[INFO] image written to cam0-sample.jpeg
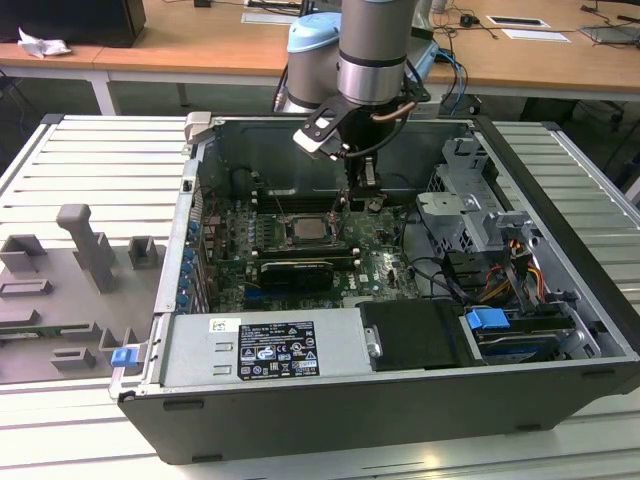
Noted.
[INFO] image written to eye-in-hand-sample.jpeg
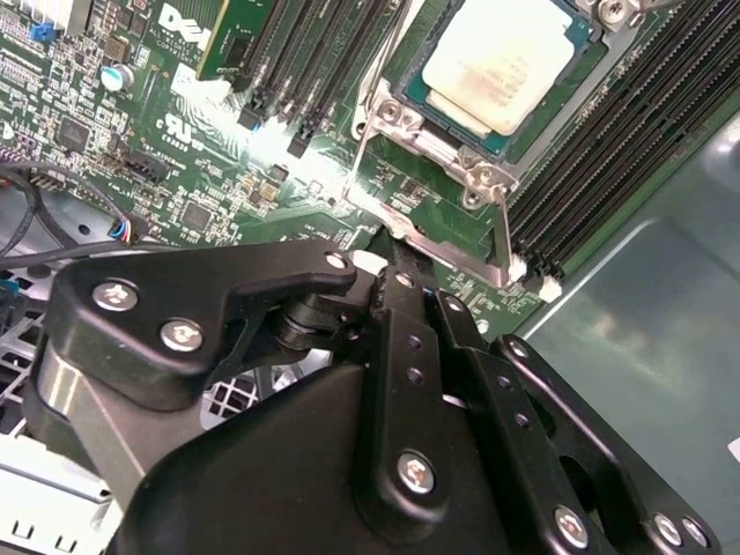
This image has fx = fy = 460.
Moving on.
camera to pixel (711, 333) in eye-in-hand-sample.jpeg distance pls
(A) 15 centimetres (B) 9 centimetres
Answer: A
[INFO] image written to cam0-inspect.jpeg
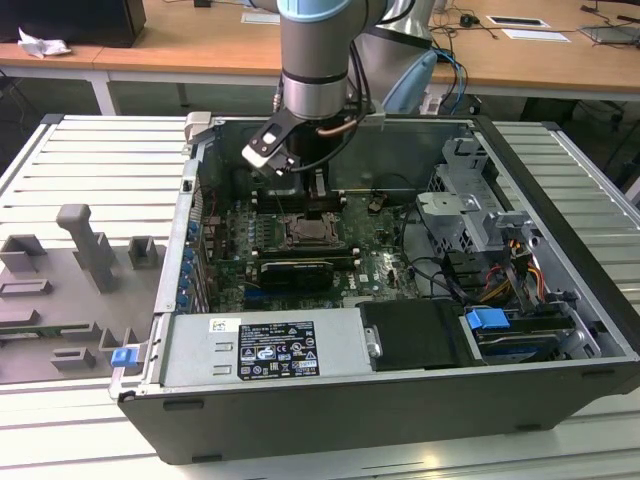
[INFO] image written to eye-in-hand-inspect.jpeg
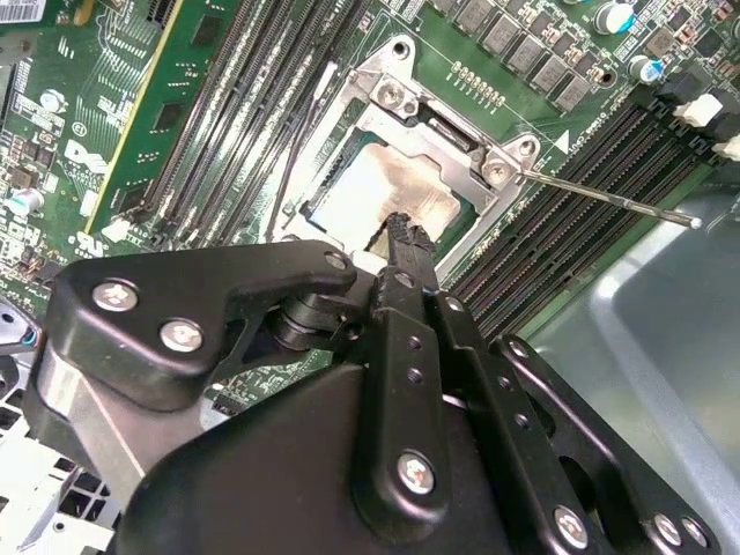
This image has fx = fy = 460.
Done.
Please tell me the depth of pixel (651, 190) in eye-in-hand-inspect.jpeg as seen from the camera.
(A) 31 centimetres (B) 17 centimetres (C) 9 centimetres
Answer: B
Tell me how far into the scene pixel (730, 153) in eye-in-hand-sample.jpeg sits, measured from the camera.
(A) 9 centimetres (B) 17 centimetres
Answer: B
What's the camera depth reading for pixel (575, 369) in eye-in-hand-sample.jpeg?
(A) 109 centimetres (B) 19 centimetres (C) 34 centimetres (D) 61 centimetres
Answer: B
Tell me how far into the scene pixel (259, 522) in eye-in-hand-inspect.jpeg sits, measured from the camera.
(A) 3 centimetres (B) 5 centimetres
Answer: B
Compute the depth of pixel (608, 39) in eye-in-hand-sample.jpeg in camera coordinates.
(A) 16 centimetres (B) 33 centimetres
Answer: A
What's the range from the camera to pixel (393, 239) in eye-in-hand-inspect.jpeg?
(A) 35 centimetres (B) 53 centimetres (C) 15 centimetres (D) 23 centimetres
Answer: C
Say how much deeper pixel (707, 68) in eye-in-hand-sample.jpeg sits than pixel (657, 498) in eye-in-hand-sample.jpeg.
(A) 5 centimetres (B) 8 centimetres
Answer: B
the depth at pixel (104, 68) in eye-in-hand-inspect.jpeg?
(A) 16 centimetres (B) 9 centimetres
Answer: A
